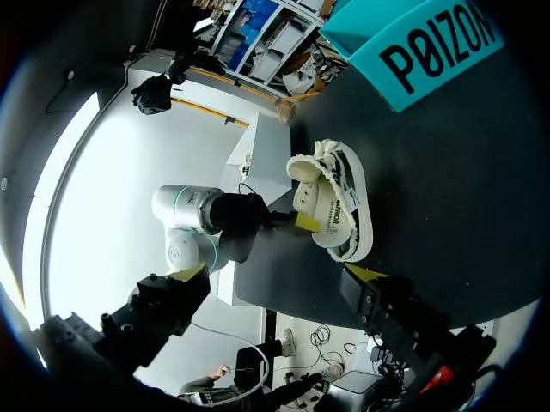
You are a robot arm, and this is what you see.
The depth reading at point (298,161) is 29.2 centimetres.
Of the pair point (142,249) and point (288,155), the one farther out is point (142,249).
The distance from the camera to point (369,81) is 21.7 centimetres.
